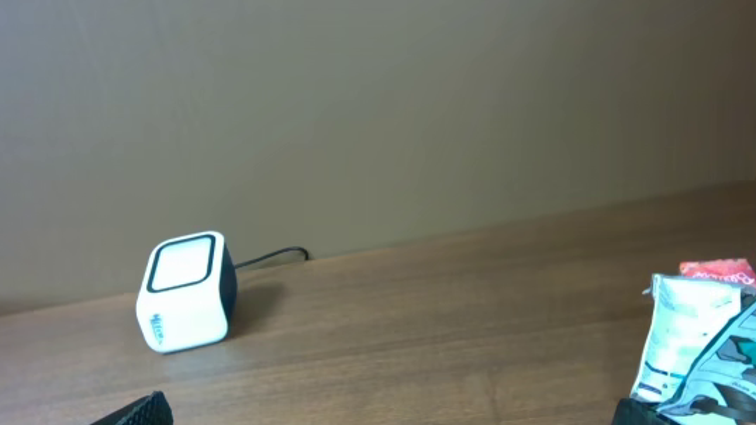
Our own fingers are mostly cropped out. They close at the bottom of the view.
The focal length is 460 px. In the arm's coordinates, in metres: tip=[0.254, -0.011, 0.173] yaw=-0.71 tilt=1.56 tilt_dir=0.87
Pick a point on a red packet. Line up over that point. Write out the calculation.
Red packet: at (729, 269)
Spot straight below the gripper: below the image
Gap right in the image ≈ 0.265 m
Gap up in the image ≈ 0.276 m
Image right, in the arm's axes = (cos(yaw), sin(yaw)) = (cos(-0.71), sin(-0.71)) = (0.758, -0.652)
Image up, in the arm's axes = (-sin(yaw), cos(yaw)) = (0.652, 0.758)
Move = gap right × image right + gap up × image up = 0.265 × (0.758, -0.652) + 0.276 × (0.652, 0.758) = (0.381, 0.036) m
New position = tip + move = (0.254, -0.011) + (0.381, 0.036) = (0.635, 0.025) m
Distance to move = √(0.381² + 0.036²) = 0.383 m
Lined up before the move (within 0.02 m)? 0.383 ≥ 0.02, so no
